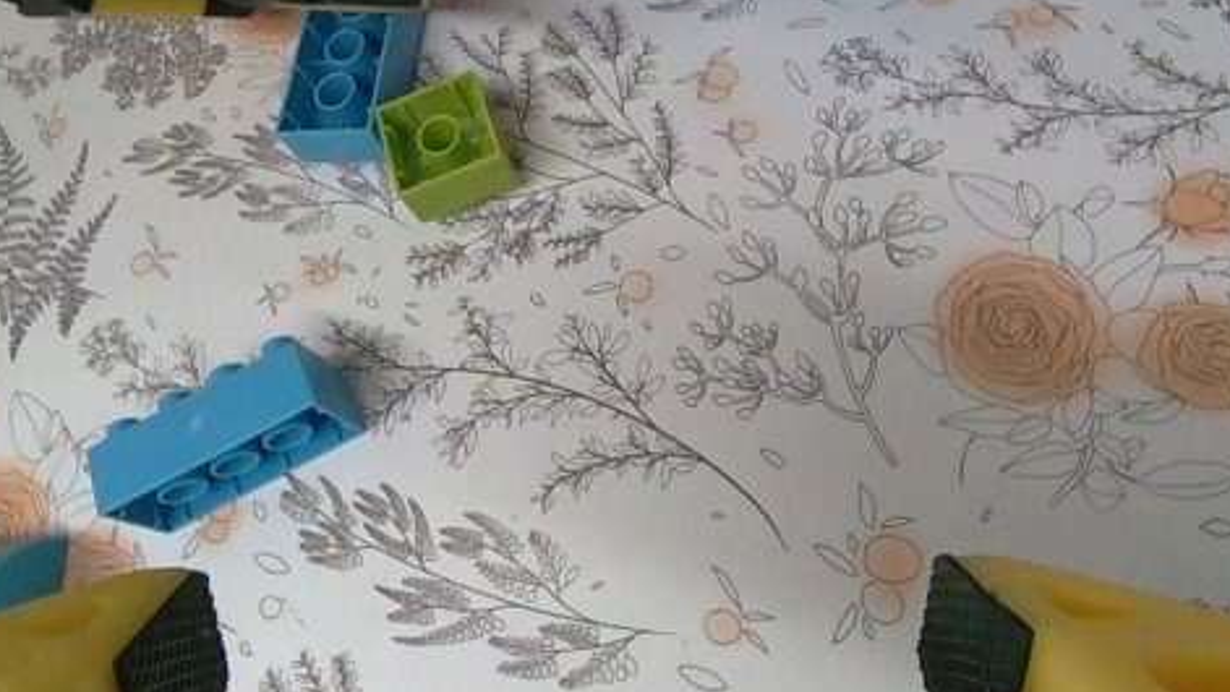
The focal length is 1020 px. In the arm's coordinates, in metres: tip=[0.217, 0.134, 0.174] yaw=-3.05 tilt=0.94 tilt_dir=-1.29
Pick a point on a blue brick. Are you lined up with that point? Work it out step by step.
Blue brick: at (218, 442)
Going straight down, the gripper lands at: (740, 688)
Offset right in the picture ≈ -0.123 m
Offset up in the picture ≈ 0.059 m
Picture right, in the arm's axes = (cos(yaw), sin(yaw)) = (cos(-3.05), sin(-3.05)) = (-0.996, -0.091)
Picture up, in the arm's axes = (-sin(yaw), cos(yaw)) = (0.091, -0.996)
Move = offset right × picture right + offset up × picture up = -0.123 × (-0.996, -0.091) + 0.059 × (0.091, -0.996) = (0.128, -0.048) m
Target = tip + move = (0.217, 0.134) + (0.128, -0.048) = (0.345, 0.086) m
Length of the move = √(0.128² + (-0.048)²) = 0.137 m
Lined up (within 0.02 m)? 0.137 ≥ 0.02, so no
